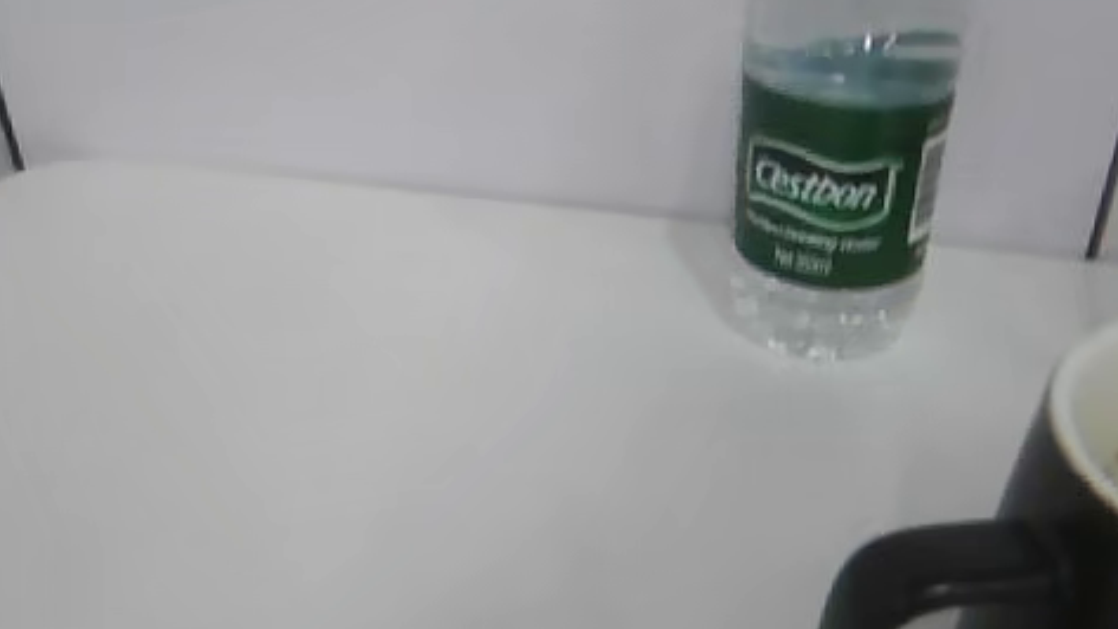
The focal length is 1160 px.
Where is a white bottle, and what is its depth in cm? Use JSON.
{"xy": [854, 24], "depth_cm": 29.6}
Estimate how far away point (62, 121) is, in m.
0.425
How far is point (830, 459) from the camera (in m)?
0.306
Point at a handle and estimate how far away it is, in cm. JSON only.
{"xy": [906, 575], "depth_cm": 16.6}
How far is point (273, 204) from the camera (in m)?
0.405
